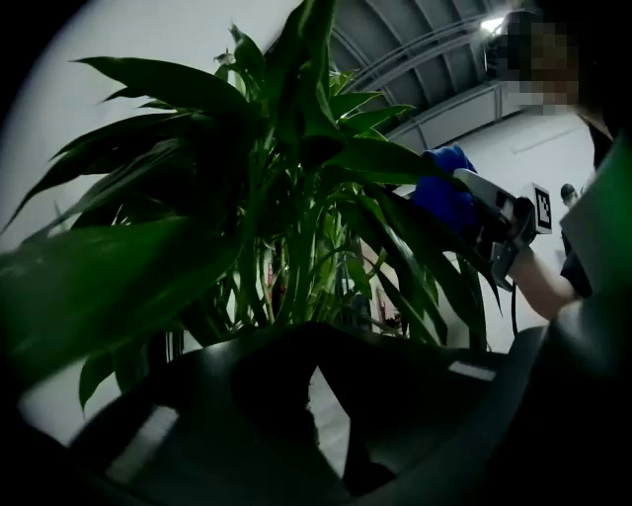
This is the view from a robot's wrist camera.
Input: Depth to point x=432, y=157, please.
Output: 14.5 centimetres
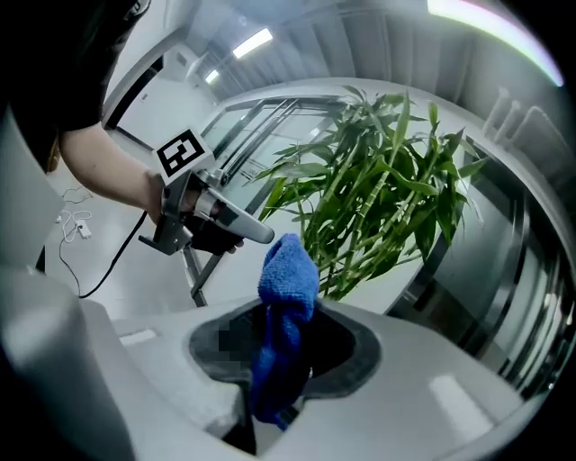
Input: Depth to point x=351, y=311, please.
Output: 7.3 centimetres
